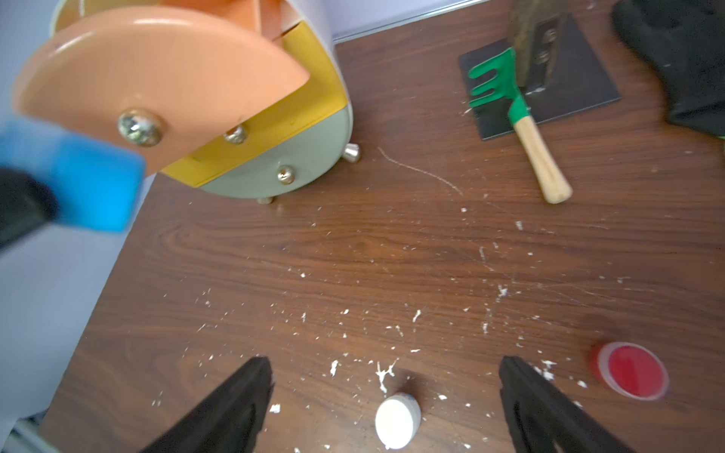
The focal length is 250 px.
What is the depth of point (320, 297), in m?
0.320
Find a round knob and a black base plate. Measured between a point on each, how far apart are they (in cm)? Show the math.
Round knob: at (139, 125), depth ≈ 16.3 cm
Black base plate: at (580, 88), depth ≈ 29.2 cm
Difference across the image ≈ 39.9 cm
Depth difference = 29.2 - 16.3 = 12.9 cm
Total distance = sqrt(difference across the image^2 + depth difference^2) = sqrt(39.9^2 + 12.9^2) = 41.9 cm
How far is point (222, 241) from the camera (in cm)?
41.9
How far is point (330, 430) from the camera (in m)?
0.262
